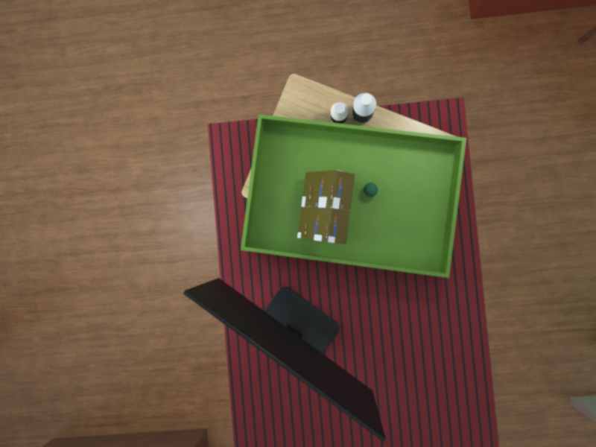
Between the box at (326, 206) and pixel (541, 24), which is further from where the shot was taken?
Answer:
pixel (541, 24)
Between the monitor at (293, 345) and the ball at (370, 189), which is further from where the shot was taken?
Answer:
ball
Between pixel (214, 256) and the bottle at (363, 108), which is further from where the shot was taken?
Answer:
pixel (214, 256)
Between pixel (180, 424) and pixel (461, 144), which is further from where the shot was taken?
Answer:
pixel (180, 424)
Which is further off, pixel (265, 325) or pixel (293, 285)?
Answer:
pixel (293, 285)
